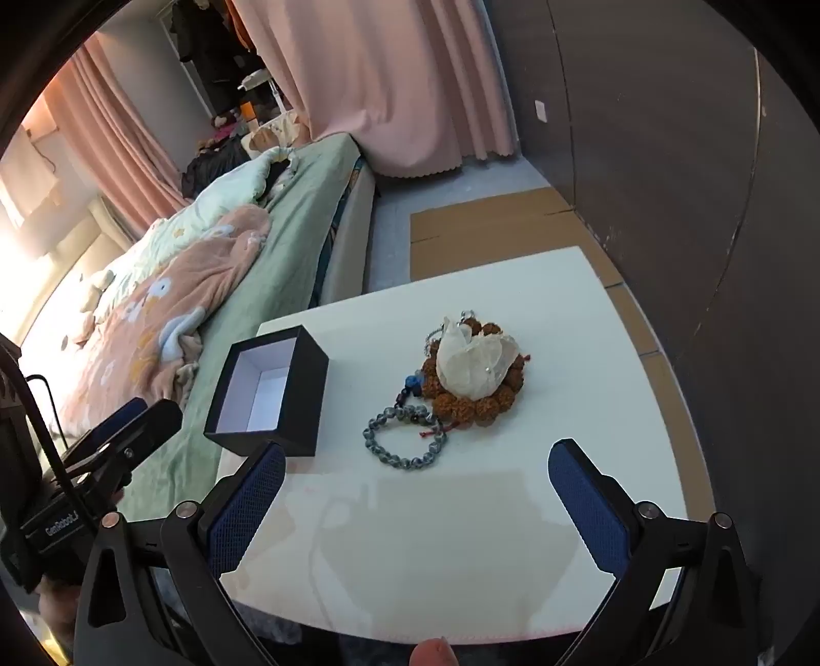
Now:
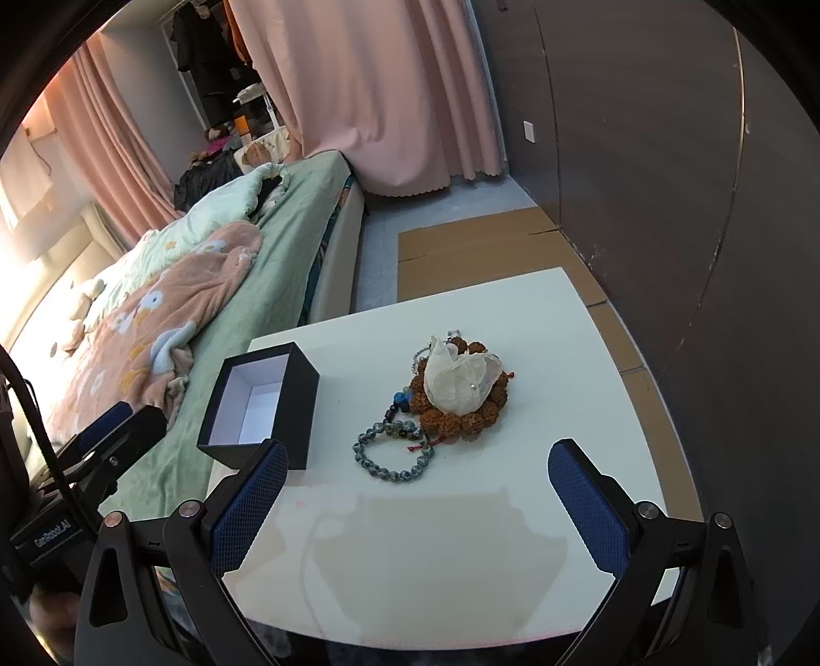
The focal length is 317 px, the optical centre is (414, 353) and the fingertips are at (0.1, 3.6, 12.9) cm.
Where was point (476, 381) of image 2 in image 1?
[491, 364]
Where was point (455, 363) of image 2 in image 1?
[469, 345]
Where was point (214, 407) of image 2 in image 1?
[222, 394]
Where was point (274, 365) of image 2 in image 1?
[282, 349]
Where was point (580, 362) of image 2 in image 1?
[599, 346]
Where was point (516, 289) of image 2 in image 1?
[531, 269]
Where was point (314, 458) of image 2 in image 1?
[324, 445]
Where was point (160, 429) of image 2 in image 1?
[176, 423]
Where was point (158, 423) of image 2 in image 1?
[173, 417]
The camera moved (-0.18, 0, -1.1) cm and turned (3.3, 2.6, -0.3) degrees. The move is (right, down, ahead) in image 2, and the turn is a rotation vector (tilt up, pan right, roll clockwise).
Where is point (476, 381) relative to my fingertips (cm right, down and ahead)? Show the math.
Same point in image 1: (491, 364)
Lens distortion: small
With the camera's turn undone = (491, 364) rotated by (-3.3, -2.6, 0.3) degrees = (476, 383)
Disparity in y = 383 - 381 = 2 px, too small to triangulate
Depth by eye ~ 23.4 cm
Right of the camera = (x - centre x) * depth / focal length = (476 - 414) * 23.4 / 317 = 4.6 cm
Down from the camera = (y - centre y) * depth / focal length = (381 - 353) * 23.4 / 317 = 2.1 cm
From the fingertips = (right, down, depth) - fingertips = (4.6, 2.1, 23.4) - (0.1, 3.6, 12.9) = (4.5, -1.5, 10.5) cm
Between the fingers? no
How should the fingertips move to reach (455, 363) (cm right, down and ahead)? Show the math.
Same point in image 1: (469, 345)
Lens distortion: small
With the camera's turn undone = (469, 345) rotated by (-3.3, -2.6, 0.3) degrees = (454, 364)
Disparity in x = 454 - 455 = -1 px, too small to triangulate
Depth by eye ~ 24.5 cm
Right of the camera = (x - centre x) * depth / focal length = (455 - 414) * 24.5 / 317 = 3.2 cm
Down from the camera = (y - centre y) * depth / focal length = (363 - 353) * 24.5 / 317 = 0.8 cm
From the fingertips = (right, down, depth) - fingertips = (3.2, 0.8, 24.5) - (0.1, 3.6, 12.9) = (3.1, -2.8, 11.6) cm
Between the fingers? no
